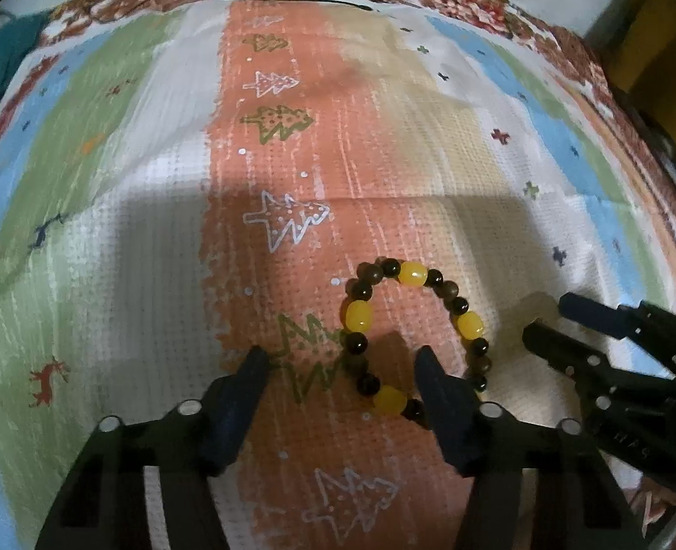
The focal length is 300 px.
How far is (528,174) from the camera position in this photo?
201 mm

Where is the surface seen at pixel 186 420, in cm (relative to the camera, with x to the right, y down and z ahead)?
(-4.3, 4.1, 6.8)

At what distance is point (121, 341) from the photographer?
10.4cm

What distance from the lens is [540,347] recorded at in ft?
0.416

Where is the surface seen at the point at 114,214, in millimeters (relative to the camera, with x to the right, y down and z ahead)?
(-117, -32, 120)

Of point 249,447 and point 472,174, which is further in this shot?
point 472,174

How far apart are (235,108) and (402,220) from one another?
0.441 ft

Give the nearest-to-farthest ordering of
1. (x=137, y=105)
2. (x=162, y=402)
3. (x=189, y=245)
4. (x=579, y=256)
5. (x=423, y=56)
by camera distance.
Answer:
(x=162, y=402) < (x=189, y=245) < (x=137, y=105) < (x=579, y=256) < (x=423, y=56)

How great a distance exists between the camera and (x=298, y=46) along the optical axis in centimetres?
21.6

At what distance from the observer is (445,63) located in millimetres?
269

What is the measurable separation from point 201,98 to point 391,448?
0.244m

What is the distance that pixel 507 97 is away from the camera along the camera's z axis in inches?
9.77

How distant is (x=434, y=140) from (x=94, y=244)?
22.5cm

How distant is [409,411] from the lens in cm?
11.6

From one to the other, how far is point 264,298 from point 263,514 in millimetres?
95

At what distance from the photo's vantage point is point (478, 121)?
8.46 inches

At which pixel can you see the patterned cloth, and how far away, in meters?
(287, 154), 0.157 meters

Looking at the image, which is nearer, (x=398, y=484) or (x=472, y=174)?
(x=398, y=484)
